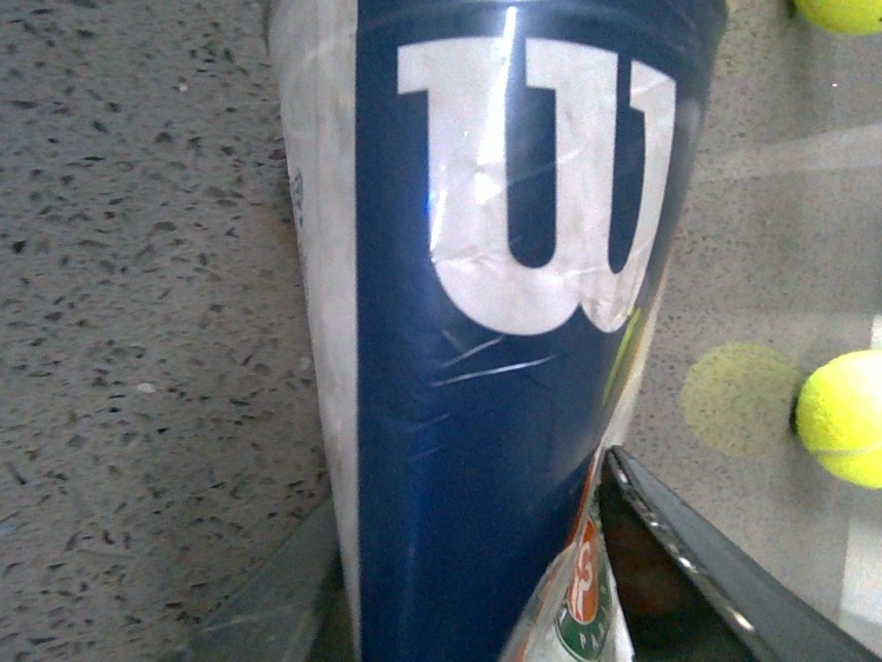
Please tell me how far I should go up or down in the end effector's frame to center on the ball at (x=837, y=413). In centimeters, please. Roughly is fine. down by 9 centimeters
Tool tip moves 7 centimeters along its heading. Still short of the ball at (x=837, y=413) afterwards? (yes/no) yes
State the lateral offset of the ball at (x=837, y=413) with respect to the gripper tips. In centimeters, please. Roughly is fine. right by 18 centimeters
